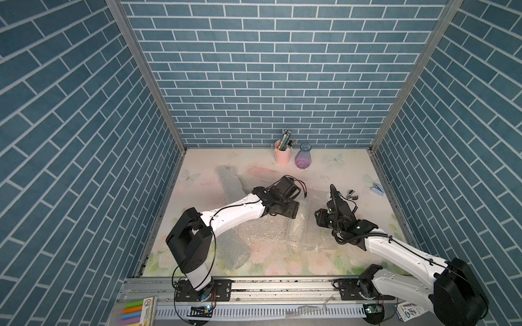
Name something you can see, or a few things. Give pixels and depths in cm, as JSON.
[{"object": "purple vase", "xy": [303, 157], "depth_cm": 107.3}, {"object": "small blue white object", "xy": [377, 189], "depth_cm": 103.1}, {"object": "aluminium base rail", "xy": [245, 291], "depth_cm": 76.2}, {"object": "pens in cup", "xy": [285, 144], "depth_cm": 110.1}, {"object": "pink pen cup", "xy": [282, 157], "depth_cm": 112.3}, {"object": "white slotted cable duct", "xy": [182, 312], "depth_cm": 71.3}]
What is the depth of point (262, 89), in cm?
97.4
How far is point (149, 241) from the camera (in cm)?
92.0
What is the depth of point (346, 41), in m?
0.81
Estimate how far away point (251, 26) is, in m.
0.77
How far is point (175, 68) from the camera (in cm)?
89.7
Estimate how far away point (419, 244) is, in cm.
91.2
